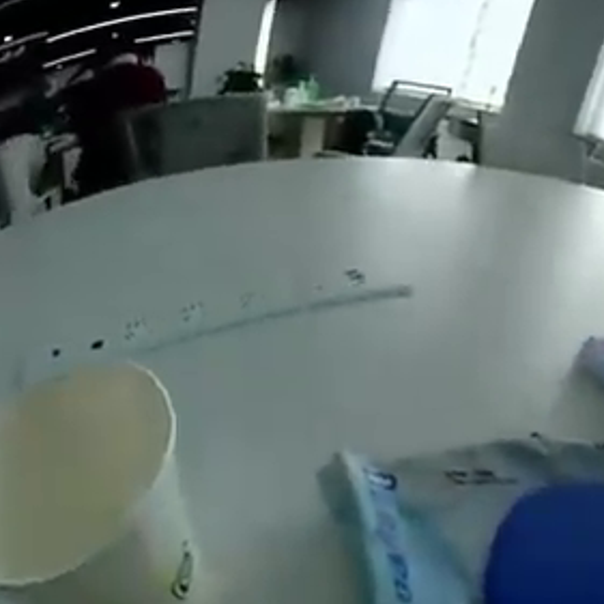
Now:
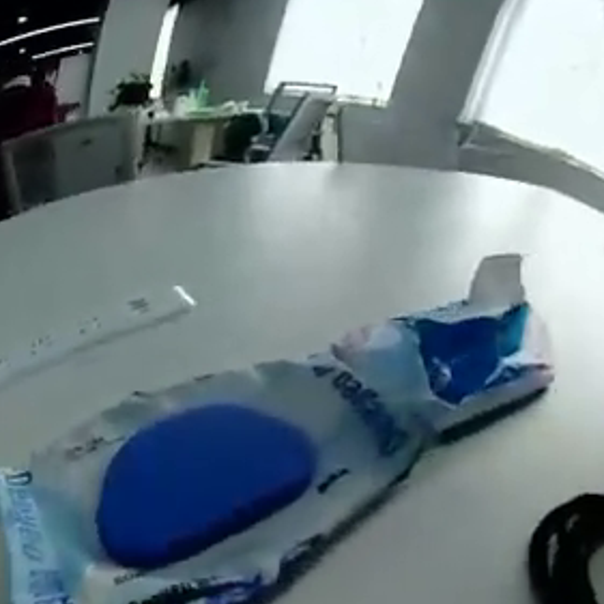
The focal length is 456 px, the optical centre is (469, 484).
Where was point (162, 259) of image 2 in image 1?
[340, 234]
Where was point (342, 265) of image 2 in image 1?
[532, 270]
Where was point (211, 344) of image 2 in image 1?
[429, 328]
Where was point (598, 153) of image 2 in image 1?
out of view
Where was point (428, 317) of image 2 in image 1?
out of view
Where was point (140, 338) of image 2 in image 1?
[345, 309]
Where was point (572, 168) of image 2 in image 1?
out of view
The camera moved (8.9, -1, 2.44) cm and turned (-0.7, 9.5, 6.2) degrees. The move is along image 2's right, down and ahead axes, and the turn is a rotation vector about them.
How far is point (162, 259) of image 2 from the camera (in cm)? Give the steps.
Match in image 1: (340, 234)
Lens distortion: too large to triangulate
Estimated depth ~ 33.7 cm
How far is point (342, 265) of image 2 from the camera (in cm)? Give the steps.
Match in image 1: (532, 270)
Lens distortion: too large to triangulate
Estimated depth ~ 38.1 cm
